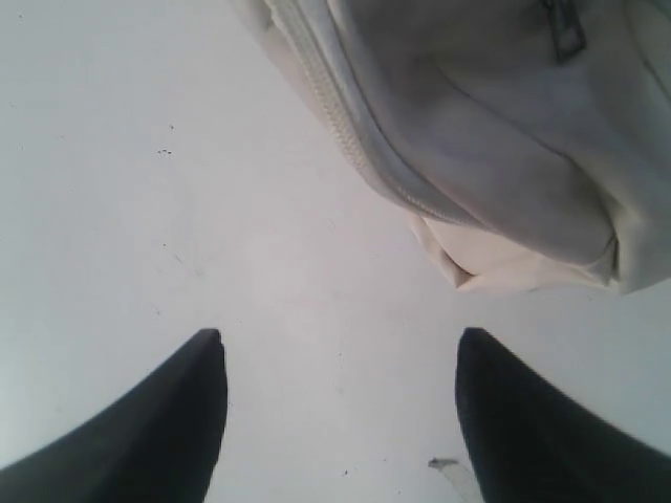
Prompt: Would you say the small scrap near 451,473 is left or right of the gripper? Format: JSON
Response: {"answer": "right"}

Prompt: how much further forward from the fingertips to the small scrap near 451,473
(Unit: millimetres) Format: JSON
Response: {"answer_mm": 111}

